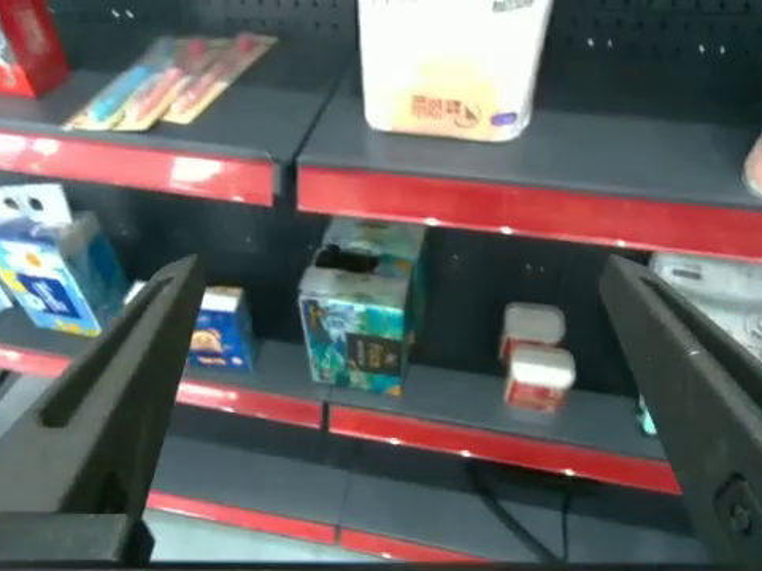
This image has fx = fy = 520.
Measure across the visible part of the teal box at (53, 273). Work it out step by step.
Actual size ~ 16.1 cm
Edge pixels: (17, 299), (104, 238)
Size in the image = sqrt((104 - 17)**2 + (299 - 238)**2) = 106 px
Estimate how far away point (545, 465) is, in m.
0.718
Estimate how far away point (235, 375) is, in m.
0.762
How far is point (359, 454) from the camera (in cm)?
105.4
